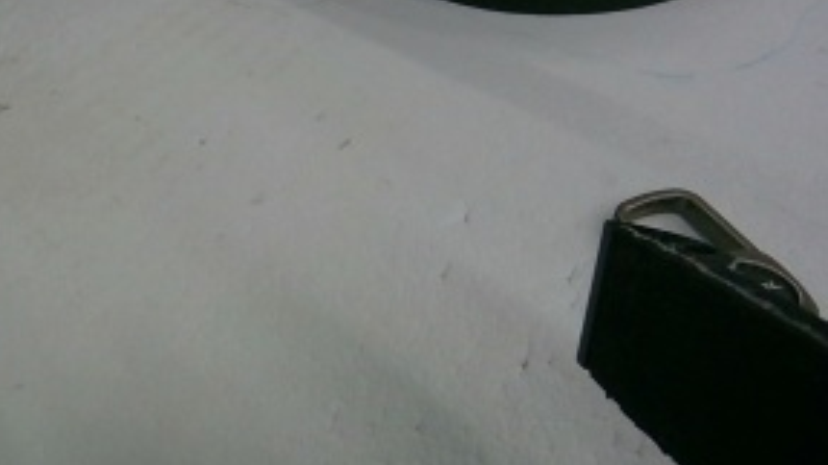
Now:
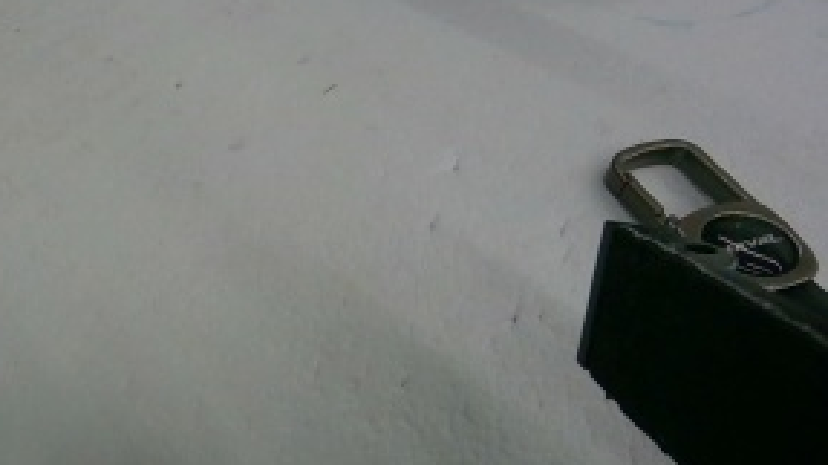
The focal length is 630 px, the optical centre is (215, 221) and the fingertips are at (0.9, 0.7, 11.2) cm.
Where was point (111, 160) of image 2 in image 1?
[139, 214]
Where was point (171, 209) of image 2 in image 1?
[196, 260]
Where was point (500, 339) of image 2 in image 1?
[511, 384]
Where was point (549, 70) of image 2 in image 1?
[555, 123]
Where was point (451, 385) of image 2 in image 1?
[464, 429]
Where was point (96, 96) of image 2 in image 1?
[126, 154]
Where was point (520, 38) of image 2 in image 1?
[526, 93]
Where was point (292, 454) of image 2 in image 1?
out of view
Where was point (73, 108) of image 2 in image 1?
[104, 165]
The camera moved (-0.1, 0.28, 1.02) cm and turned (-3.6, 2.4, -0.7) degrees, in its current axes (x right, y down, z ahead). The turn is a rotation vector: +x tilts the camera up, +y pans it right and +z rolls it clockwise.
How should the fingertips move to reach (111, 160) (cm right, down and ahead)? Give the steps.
Same point in image 1: (139, 214)
Lens distortion: small
Without the rotation = (139, 214) rotated by (3.6, -2.4, 0.7) degrees = (112, 173)
Parallax in y = 173 − 160 = 13 px
Pixels from centre = 173 − 221 = -48 px
Depth = (focal length × move down − pixels from centre × move ahead) / parallax = (630 × 0.28 − (-48) × 1.02) / 13 = (176.4 − (-48.96)) / 13 = 225.36 / 13 = 17.3 cm
Right of the camera = (x − centre x) × depth / focal length = (111 − 215) × 17.3 / 630 = -2.9 cm
Down from the camera = (y − centre y) × depth / focal length = (160 − 221) × 17.3 / 630 = -1.7 cm
From the fingertips = (right, down, depth) − fingertips = (-2.9, -1.7, 17.3) − (0.9, 0.7, 11.2) = (-3.8, -2.4, 6.1) cm
Between the fingers? no
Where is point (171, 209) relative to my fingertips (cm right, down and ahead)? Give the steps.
Same point in image 1: (196, 260)
Lens distortion: small
Without the rotation = (196, 260) rotated by (3.6, -2.4, 0.7) degrees = (169, 220)
Parallax in y = 220 − 209 = 11 px
Pixels from centre = 220 − 221 = -1 px
Depth = (focal length × move down − pixels from centre × move ahead) / parallax = (630 × 0.28 − (-1) × 1.02) / 11 = (176.4 − (-1.02)) / 11 = 177.42 / 11 = 16.1 cm
Right of the camera = (x − centre x) × depth / focal length = (171 − 215) × 16.1 / 630 = -1.1 cm
Down from the camera = (y − centre y) × depth / focal length = (209 − 221) × 16.1 / 630 = -0.3 cm
From the fingertips = (right, down, depth) − fingertips = (-1.1, -0.3, 16.1) − (0.9, 0.7, 11.2) = (-2.0, -1.0, 4.9) cm
Between the fingers? no
